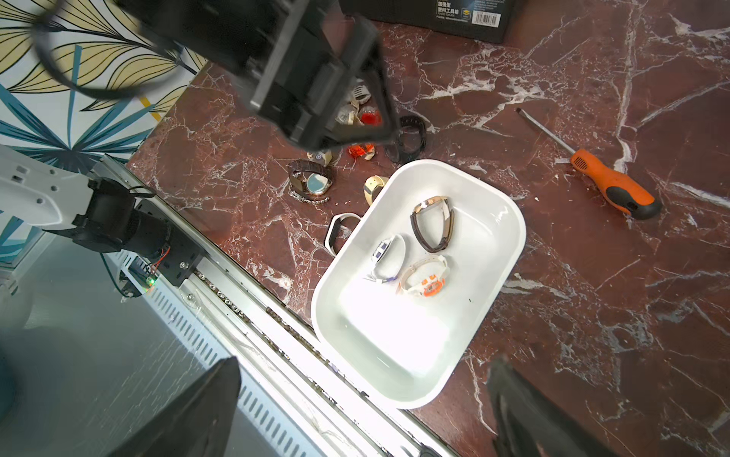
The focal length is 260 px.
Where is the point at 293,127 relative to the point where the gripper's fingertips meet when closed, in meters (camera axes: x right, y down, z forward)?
(-0.037, -0.101, 0.048)

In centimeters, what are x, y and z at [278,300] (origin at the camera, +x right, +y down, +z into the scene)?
(-12.2, 10.8, 39.2)

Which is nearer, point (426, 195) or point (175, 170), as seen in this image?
point (426, 195)

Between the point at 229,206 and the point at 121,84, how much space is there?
404mm

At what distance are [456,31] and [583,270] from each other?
40.0cm

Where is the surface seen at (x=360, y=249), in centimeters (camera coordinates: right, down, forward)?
(0.3, 3.0, 33.8)

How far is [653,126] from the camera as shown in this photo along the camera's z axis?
33.2 centimetres

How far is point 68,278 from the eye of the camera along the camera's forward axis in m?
0.494

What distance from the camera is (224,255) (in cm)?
43.6

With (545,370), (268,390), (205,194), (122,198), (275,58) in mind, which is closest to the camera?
(275,58)

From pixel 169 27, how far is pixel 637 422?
470 millimetres

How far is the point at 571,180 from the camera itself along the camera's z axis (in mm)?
336

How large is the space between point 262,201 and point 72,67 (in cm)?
46.3

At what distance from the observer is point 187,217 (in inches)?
18.77

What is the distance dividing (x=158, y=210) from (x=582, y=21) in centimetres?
78.9

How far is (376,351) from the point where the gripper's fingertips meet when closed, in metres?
0.251

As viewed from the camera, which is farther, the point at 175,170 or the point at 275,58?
the point at 175,170

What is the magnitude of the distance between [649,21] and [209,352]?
0.791 m

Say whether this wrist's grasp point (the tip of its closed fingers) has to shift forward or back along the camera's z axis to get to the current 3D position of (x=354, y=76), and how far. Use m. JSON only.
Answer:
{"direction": "forward", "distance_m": 0.037}

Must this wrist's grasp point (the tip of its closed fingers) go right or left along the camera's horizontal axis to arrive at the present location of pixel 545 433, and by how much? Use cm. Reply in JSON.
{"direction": "right", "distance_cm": 4.7}

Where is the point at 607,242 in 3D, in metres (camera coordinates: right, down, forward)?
(0.297, 0.019, 0.306)

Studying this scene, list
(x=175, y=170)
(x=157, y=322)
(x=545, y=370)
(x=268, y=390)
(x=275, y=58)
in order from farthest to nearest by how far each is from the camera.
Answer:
(x=175, y=170)
(x=157, y=322)
(x=268, y=390)
(x=545, y=370)
(x=275, y=58)

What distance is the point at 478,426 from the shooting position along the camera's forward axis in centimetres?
28.2

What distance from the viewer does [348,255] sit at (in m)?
0.321

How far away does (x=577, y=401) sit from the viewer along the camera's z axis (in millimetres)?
269

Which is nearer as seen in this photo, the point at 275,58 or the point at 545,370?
the point at 275,58

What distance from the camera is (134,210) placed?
1.332 feet
